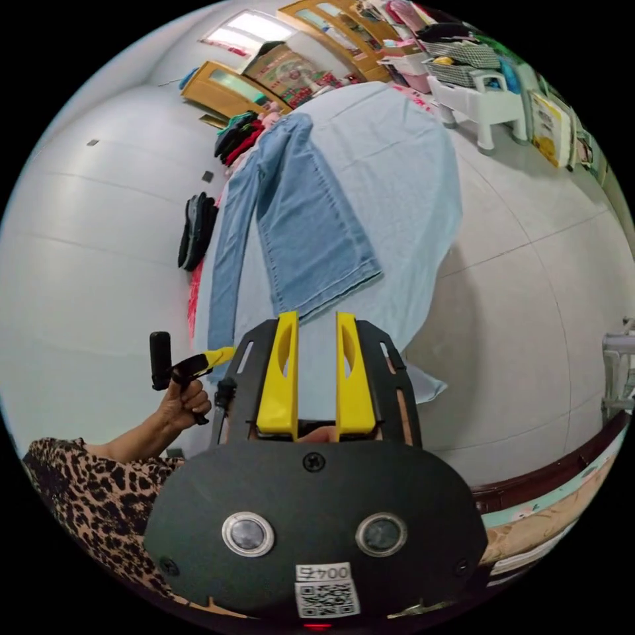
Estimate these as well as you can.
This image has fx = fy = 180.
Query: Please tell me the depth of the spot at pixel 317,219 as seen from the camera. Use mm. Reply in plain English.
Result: Looks like 302 millimeters.
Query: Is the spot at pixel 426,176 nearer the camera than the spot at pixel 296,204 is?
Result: yes
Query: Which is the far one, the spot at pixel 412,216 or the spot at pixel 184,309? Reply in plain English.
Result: The spot at pixel 184,309 is the farther one.
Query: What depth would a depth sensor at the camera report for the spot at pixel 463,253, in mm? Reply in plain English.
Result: 685 millimeters.
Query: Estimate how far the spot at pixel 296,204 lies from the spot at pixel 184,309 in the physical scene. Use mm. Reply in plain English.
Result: Somewhere around 1054 millimeters.
